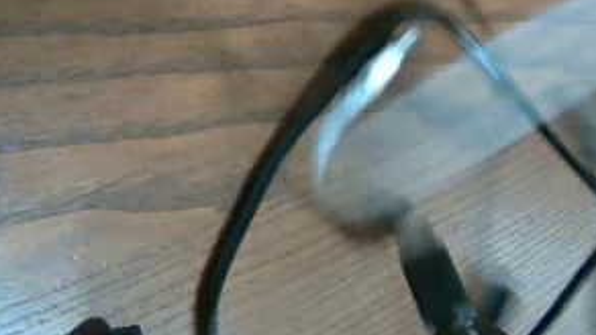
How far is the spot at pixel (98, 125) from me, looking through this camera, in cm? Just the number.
15
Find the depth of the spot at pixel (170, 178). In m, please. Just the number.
0.16
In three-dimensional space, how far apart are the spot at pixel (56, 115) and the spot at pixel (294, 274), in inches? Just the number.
3
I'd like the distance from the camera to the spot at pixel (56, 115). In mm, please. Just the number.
140
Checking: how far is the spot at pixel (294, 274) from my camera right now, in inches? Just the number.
8
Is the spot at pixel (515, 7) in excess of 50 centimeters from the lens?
no
